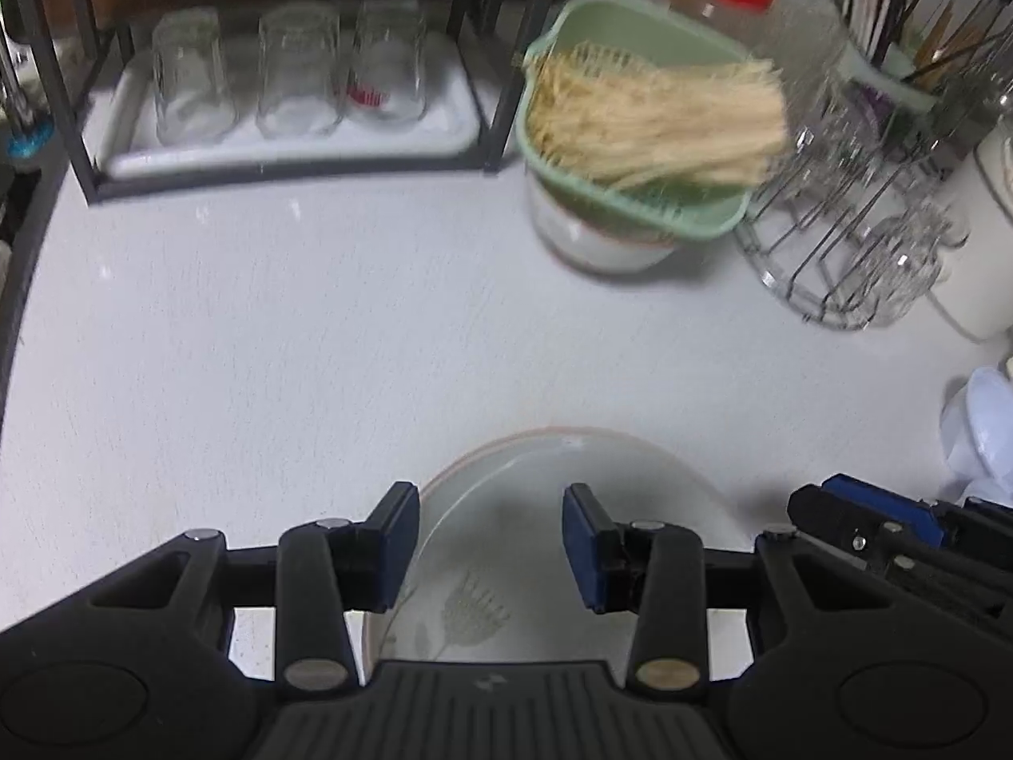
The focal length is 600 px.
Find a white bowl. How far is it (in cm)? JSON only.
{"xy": [616, 247], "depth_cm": 32.4}
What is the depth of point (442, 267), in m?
0.363
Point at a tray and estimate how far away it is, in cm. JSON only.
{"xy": [133, 153], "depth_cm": 32.6}
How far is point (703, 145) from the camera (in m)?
0.292
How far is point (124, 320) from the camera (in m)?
0.298
